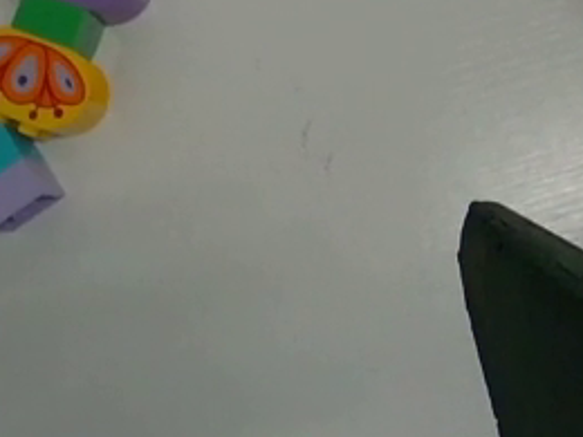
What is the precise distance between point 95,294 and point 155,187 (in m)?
0.06

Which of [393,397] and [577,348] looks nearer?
[577,348]

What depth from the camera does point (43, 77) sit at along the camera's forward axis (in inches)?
14.95

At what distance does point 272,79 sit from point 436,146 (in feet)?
0.26

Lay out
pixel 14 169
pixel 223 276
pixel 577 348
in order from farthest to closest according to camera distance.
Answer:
pixel 223 276 > pixel 14 169 > pixel 577 348

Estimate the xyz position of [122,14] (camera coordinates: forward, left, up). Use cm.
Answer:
(39.9, 7.9, 9.5)

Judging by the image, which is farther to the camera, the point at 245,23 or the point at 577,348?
the point at 245,23

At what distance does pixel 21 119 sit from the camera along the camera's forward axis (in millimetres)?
381

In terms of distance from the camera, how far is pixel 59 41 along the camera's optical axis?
0.38 m

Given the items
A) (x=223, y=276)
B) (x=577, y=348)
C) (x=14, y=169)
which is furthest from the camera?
(x=223, y=276)

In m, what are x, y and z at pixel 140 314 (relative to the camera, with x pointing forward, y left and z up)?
(0.408, 0.070, -0.044)

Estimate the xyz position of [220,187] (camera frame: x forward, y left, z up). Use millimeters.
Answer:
(406, 33, 15)

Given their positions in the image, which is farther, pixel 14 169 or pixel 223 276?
pixel 223 276

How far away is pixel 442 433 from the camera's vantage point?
39.7 centimetres

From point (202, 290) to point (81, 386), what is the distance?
2.85 inches

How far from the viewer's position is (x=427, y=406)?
0.40 m

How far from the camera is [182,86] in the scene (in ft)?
1.34

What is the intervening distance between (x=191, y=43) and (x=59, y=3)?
65mm

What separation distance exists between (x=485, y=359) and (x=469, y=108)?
0.27 m

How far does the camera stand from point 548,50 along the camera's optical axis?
39.5 cm

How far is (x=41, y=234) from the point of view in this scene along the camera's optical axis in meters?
0.41

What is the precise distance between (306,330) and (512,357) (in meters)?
0.28

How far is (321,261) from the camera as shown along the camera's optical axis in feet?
1.32
